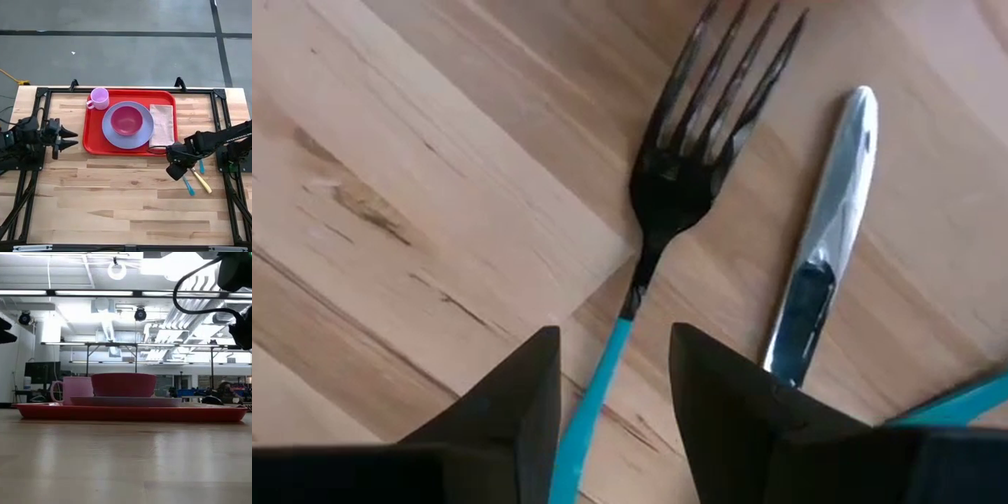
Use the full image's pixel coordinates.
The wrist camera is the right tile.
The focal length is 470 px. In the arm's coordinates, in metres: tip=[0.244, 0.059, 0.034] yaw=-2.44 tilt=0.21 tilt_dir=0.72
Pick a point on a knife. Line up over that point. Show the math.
Knife: at (817, 249)
Going straight down, the gripper lands at: (627, 272)
Error right in the image ≈ 0.055 m
Error up in the image ≈ 0.011 m
Image right, in the arm's axes = (cos(yaw), sin(yaw)) = (cos(-2.44), sin(-2.44)) = (-0.764, -0.645)
Image up, in the arm's axes = (-sin(yaw), cos(yaw)) = (0.645, -0.764)
Move = error right * image right + error up * image up = 0.055 * (-0.764, -0.645) + 0.011 * (0.645, -0.764) = (-0.035, -0.044) m
New position = tip + move = (0.244, 0.059) + (-0.035, -0.044) = (0.209, 0.015) m
Length of the move = sqrt((-0.035)^2 + (-0.044)^2) = 0.056 m
Lined up before the move (within 0.02 m)? 0.056 >= 0.02, so no
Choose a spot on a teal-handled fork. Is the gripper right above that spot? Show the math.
Teal-handled fork: at (685, 173)
Going straight down, the gripper lands at: (627, 272)
Error right in the image ≈ 0.015 m
Error up in the image ≈ 0.032 m
Image right, in the arm's axes = (cos(yaw), sin(yaw)) = (cos(-2.44), sin(-2.44)) = (-0.764, -0.645)
Image up, in the arm's axes = (-sin(yaw), cos(yaw)) = (0.645, -0.764)
Move = error right * image right + error up * image up = 0.015 * (-0.764, -0.645) + 0.032 * (0.645, -0.764) = (0.009, -0.034) m
New position = tip + move = (0.244, 0.059) + (0.009, -0.034) = (0.253, 0.025) m
Length of the move = sqrt(0.009^2 + (-0.034)^2) = 0.035 m
Lined up (within 0.02 m)? 0.035 >= 0.02, so no
